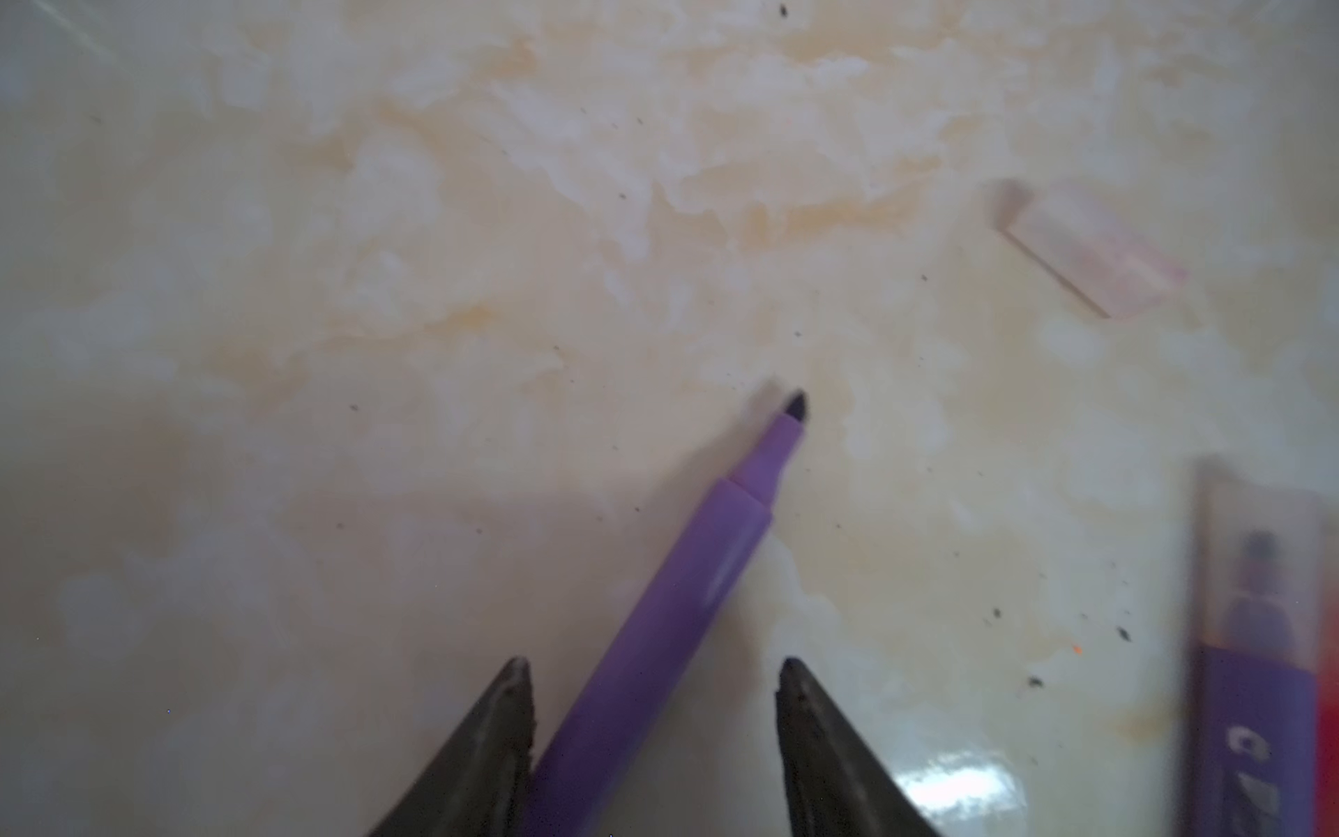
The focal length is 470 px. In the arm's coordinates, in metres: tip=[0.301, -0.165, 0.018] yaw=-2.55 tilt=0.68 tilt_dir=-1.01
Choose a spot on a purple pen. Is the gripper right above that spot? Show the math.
Purple pen: pixel (565, 786)
Spot straight below the gripper: (647, 689)
Gap right in the image ≈ -0.015 m
Gap up in the image ≈ -0.014 m
Image right, in the arm's axes = (cos(yaw), sin(yaw)) = (cos(-2.55), sin(-2.55)) = (-0.830, -0.558)
Image up, in the arm's axes = (-sin(yaw), cos(yaw)) = (0.558, -0.830)
Move = gap right × image right + gap up × image up = -0.015 × (-0.830, -0.558) + (-0.014) × (0.558, -0.830) = (0.005, 0.020) m
Goal = tip + move = (0.301, -0.165) + (0.005, 0.020) = (0.306, -0.145) m
Distance to move = √(0.005² + 0.020²) = 0.021 m
Lined up (within 0.02 m)? 0.021 ≥ 0.02, so no
